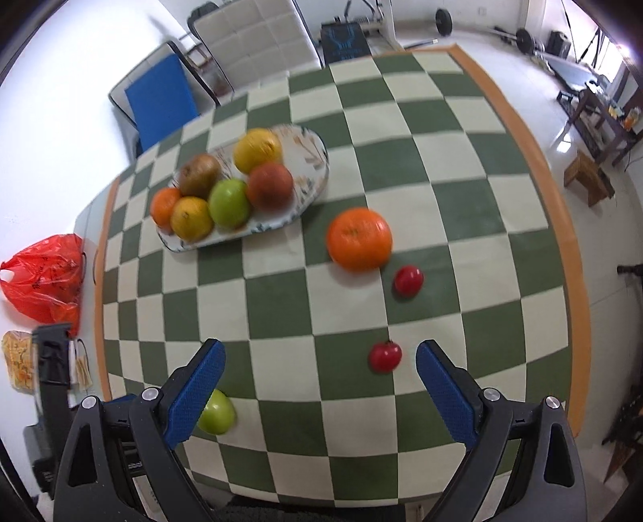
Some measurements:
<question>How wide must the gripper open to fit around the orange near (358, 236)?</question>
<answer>The breadth of the orange near (358, 236) is about 2.5 inches.</answer>
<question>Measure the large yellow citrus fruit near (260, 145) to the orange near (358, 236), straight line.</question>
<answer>As the crow flies, the large yellow citrus fruit near (260, 145) to the orange near (358, 236) is 6.3 inches.</answer>
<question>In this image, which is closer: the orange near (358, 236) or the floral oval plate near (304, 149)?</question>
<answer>Between the orange near (358, 236) and the floral oval plate near (304, 149), the one that comes first in depth is the orange.</answer>
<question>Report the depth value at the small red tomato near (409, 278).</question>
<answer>The depth of the small red tomato near (409, 278) is 8.9 inches.</answer>
